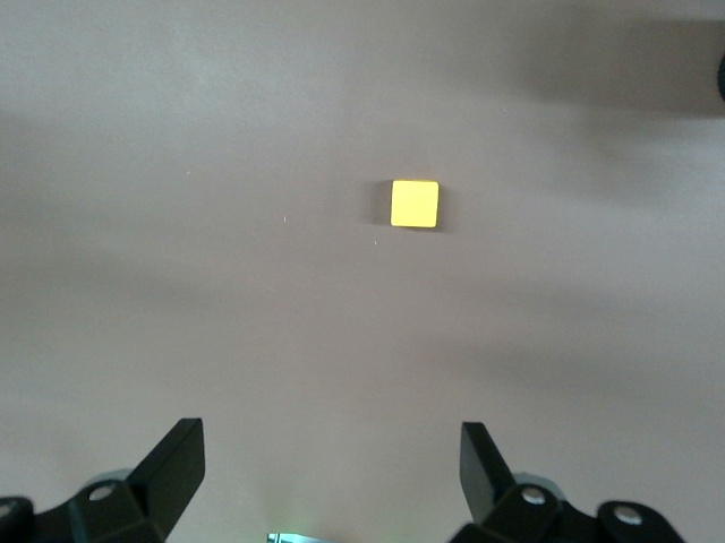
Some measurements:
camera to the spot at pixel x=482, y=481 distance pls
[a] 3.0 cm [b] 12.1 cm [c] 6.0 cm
b

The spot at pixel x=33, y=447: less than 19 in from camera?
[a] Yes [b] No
b

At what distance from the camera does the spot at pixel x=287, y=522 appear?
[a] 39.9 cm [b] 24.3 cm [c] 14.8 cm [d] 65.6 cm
d

